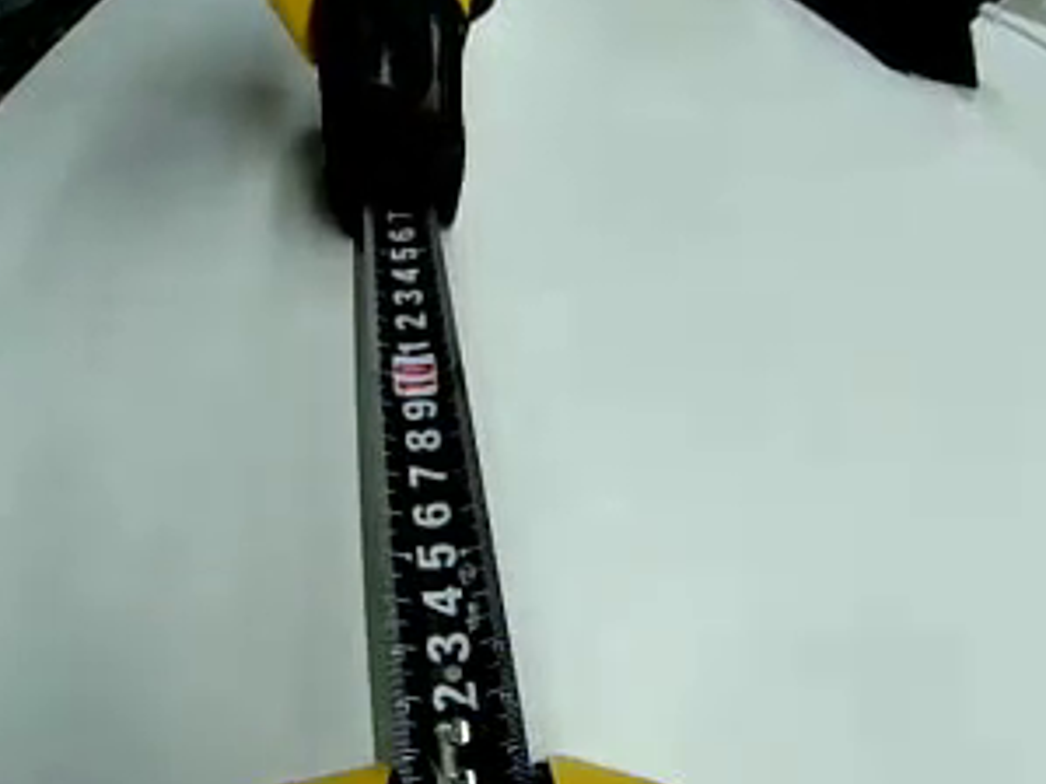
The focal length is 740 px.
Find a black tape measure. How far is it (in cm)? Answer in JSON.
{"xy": [449, 733], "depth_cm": 11.8}
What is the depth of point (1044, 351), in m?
0.20
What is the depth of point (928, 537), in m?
0.16
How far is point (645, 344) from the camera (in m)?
0.20
